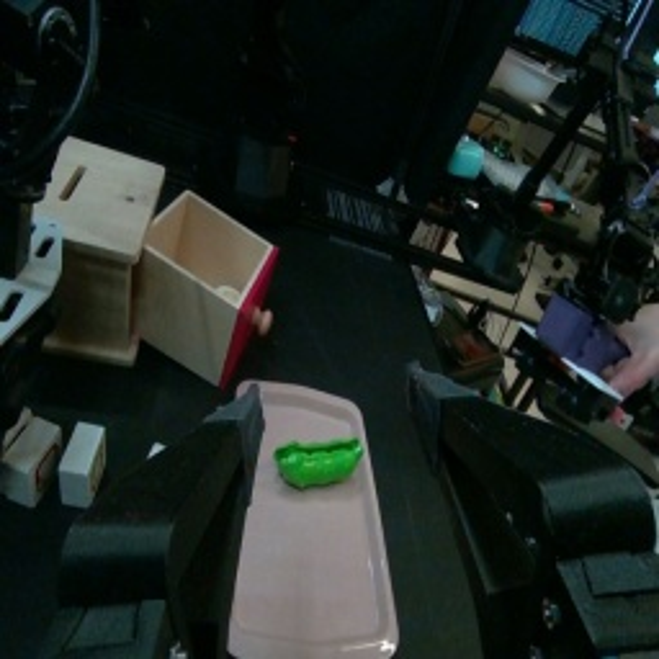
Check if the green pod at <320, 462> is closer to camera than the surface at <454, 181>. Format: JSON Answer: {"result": true}
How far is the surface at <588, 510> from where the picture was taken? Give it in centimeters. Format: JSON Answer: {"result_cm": 7.2}
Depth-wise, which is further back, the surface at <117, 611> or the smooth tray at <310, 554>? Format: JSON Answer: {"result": "smooth tray at <310, 554>"}
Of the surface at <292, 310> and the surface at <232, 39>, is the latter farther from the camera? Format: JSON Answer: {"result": true}
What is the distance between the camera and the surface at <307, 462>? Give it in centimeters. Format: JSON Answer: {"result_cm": 38.6}
